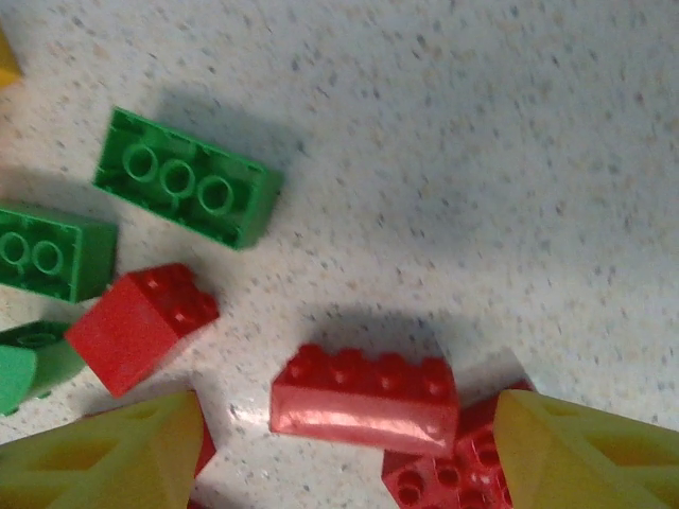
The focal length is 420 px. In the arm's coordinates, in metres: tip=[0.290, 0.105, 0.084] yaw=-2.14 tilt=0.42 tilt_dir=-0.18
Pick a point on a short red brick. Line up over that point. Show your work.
Short red brick: pixel (139, 323)
Spot straight below the gripper: (377, 331)
Error right in the picture: about -0.084 m
Error up in the picture: about 0.008 m
Picture right, in the arm's axes = (cos(yaw), sin(yaw)) = (cos(-2.14), sin(-2.14)) = (-0.539, -0.842)
Picture up, in the arm's axes = (-sin(yaw), cos(yaw)) = (0.842, -0.539)
Move = error right * picture right + error up * picture up = -0.084 * (-0.539, -0.842) + 0.008 * (0.842, -0.539) = (0.052, 0.066) m
New position = tip + move = (0.290, 0.105) + (0.052, 0.066) = (0.342, 0.171) m
Distance to move = sqrt(0.052^2 + 0.066^2) = 0.084 m
Lined up before the move (within 0.02 m)? 0.084 >= 0.02, so no
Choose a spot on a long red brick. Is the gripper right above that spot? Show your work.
Long red brick: pixel (366, 399)
Spot straight below the gripper: (377, 331)
Error right in the picture: about -0.001 m
Error up in the picture: about -0.015 m
Picture right, in the arm's axes = (cos(yaw), sin(yaw)) = (cos(-2.14), sin(-2.14)) = (-0.539, -0.842)
Picture up, in the arm's axes = (-sin(yaw), cos(yaw)) = (0.842, -0.539)
Move = error right * picture right + error up * picture up = -0.001 * (-0.539, -0.842) + (-0.015) * (0.842, -0.539) = (-0.012, 0.009) m
New position = tip + move = (0.290, 0.105) + (-0.012, 0.009) = (0.278, 0.114) m
Distance to move = sqrt((-0.012)^2 + 0.009^2) = 0.015 m
Lined up (within 0.02 m)? 0.015 < 0.02, so yes
